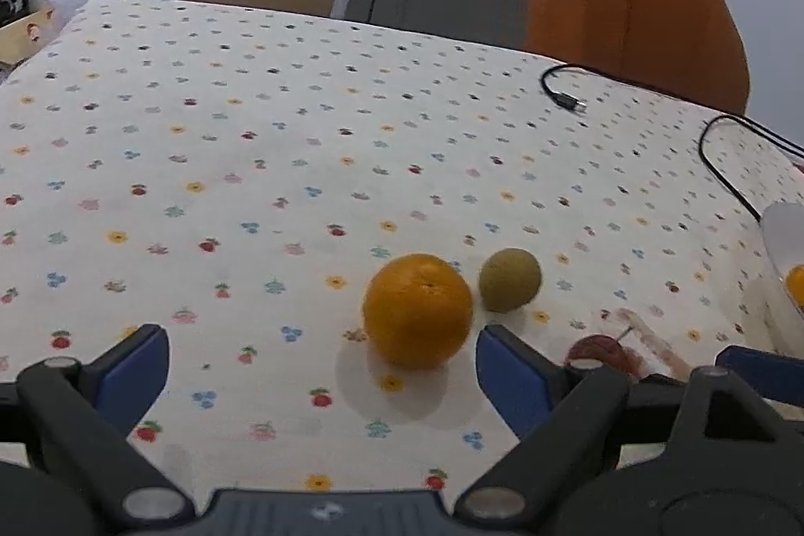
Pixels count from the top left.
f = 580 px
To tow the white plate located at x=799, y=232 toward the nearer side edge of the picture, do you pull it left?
no

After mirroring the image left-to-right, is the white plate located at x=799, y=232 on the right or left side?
left

